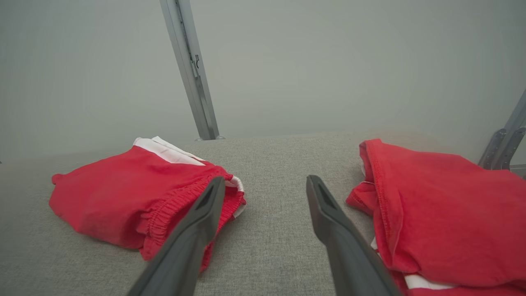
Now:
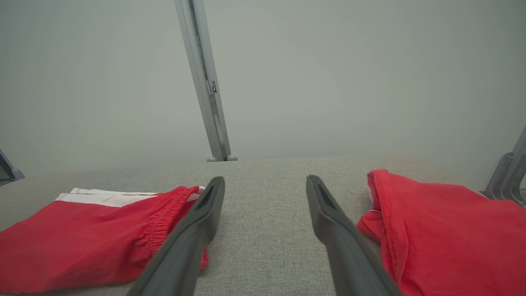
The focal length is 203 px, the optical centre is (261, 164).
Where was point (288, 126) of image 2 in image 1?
[278, 104]
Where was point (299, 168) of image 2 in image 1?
[289, 144]
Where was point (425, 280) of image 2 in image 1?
[421, 251]
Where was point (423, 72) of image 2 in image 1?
[418, 44]
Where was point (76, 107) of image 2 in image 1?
[51, 88]
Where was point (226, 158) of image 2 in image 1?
[214, 138]
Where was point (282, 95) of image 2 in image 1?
[272, 69]
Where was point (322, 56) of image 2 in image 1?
[313, 26]
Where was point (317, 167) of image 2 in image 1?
[307, 142]
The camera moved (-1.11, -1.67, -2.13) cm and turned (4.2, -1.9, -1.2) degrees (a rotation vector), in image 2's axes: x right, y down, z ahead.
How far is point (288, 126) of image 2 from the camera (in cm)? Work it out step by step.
In image 1: (278, 104)
Lens distortion: small
With the camera's turn undone = (278, 104) rotated by (-4.2, 1.9, 1.2) degrees = (286, 120)
Shift in y = 120 - 126 = -6 px, too small to triangulate
Depth ≈ 68.7 cm
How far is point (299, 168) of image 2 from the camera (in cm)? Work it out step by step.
In image 1: (289, 144)
Lens distortion: small
With the camera's turn undone = (289, 144) rotated by (-4.2, 1.9, 1.2) degrees = (296, 160)
Shift in y = 160 - 168 = -8 px, too small to triangulate
Depth ≈ 40.1 cm
